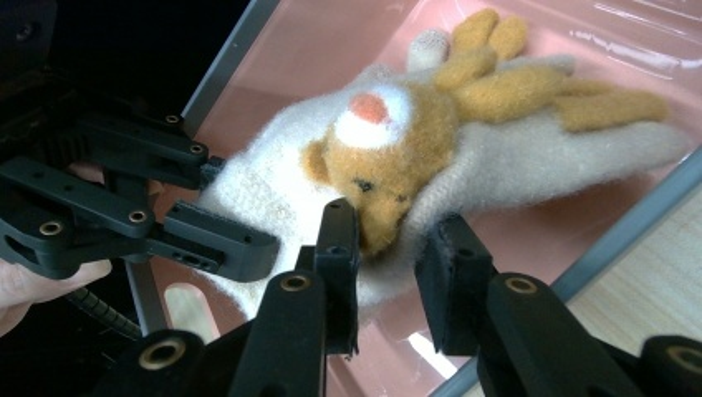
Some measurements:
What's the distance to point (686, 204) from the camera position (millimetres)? Point (686, 204) sits 138mm from the camera.
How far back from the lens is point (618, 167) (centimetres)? The z-distance from the camera to point (618, 167) is 10.6cm.
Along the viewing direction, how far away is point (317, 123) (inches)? In this image, the depth of point (317, 123) is roughly 5.1in.
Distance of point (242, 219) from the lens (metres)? Measured from the camera, point (242, 219) is 0.139m away.
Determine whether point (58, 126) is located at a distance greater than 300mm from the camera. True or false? False
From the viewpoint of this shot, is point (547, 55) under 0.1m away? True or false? False
